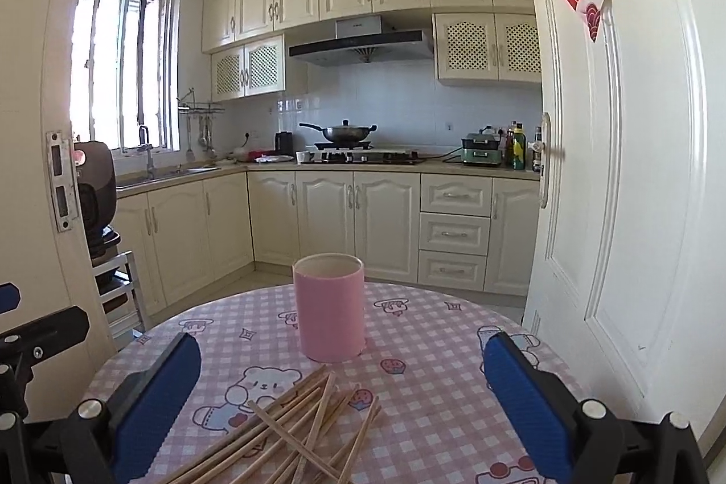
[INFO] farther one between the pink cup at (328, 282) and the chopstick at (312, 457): the pink cup
